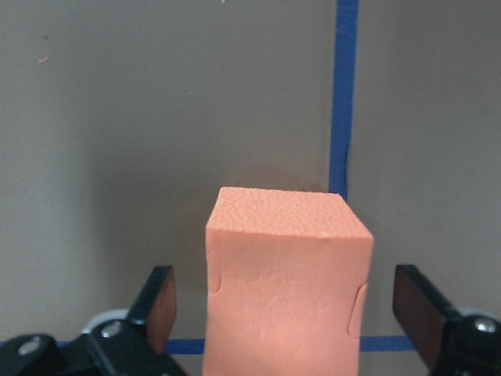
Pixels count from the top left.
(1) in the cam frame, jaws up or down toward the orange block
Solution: up
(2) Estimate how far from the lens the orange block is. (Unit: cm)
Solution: 12.6 centimeters
